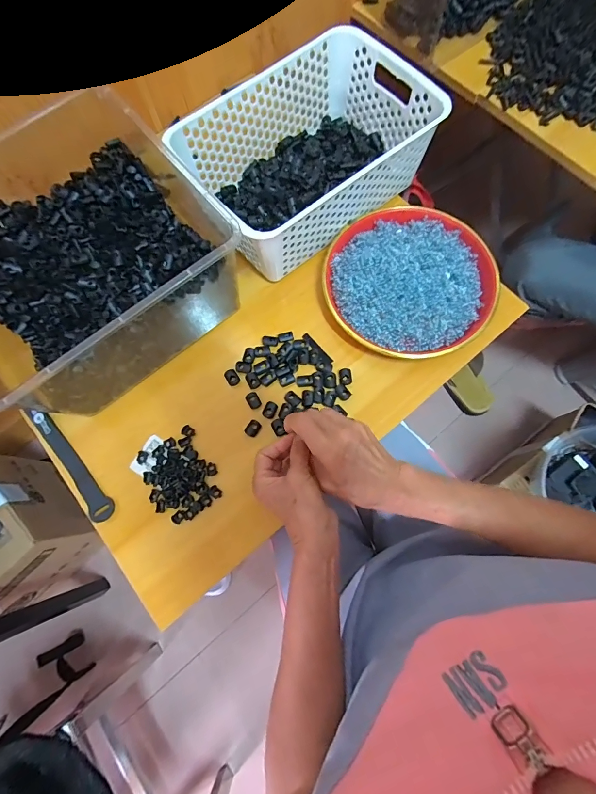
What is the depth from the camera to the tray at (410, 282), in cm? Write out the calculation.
Opposite edges: (321, 282), (500, 282)
Real span across the line of sight ≈ 23.3 cm
Span in pixels = 500 - 321 = 179 px
Focal length ≈ 360 px
Distance = focal length * real span / span in pixels = 360 * 23.3 / 179 = 46.9 cm
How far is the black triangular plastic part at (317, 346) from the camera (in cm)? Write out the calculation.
Opposite edges: (303, 334), (331, 363)
Real span across the line of sight ≈ 5.3 cm
Span in pixels = sqrt((331 - 303)^2 + (363 - 334)^2) = 40 px
Distance = focal length * real span / span in pixels = 360 * 5.3 / 40 = 47.7 cm
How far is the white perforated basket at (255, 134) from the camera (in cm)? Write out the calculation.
Opposite edges: (238, 250), (451, 99)
Real span across the line of sight ≈ 34.0 cm
Span in pixels = sqrt((451 - 238)^2 + (250 - 99)^2) = 261 px
Distance = focal length * real span / span in pixels = 360 * 34.0 / 261 = 46.9 cm
